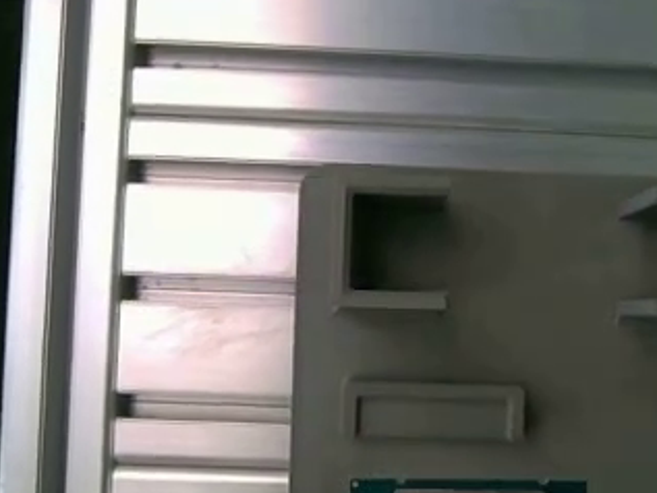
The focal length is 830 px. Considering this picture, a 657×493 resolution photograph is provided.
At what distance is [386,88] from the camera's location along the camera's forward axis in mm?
286

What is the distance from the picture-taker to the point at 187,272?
287 millimetres

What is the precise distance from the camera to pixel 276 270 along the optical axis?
0.933 ft

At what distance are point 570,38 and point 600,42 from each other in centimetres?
1.0

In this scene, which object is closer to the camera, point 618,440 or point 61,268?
point 618,440

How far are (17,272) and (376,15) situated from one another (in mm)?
150

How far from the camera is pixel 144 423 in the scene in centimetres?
28.5

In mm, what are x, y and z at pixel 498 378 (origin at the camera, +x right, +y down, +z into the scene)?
(57, 44, 270)

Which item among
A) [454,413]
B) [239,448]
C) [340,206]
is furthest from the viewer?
[239,448]

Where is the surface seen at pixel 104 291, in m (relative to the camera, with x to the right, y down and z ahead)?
(-0.075, 0.015, 0.288)

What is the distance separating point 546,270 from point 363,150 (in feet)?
0.245

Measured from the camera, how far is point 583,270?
0.886ft

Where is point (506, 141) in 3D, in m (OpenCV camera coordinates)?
(0.062, -0.036, 0.282)

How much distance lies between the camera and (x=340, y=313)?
0.900ft

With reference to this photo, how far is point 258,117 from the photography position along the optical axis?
29.0 cm

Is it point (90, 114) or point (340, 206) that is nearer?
point (340, 206)

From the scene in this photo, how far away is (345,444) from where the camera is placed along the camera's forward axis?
270 mm

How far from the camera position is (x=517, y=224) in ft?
0.895

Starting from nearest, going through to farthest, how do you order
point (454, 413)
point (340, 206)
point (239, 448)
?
point (340, 206)
point (454, 413)
point (239, 448)

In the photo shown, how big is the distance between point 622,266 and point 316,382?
11.0cm

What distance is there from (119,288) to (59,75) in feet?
0.248

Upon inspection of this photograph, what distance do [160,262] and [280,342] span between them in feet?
0.162

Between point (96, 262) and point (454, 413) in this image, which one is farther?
point (96, 262)
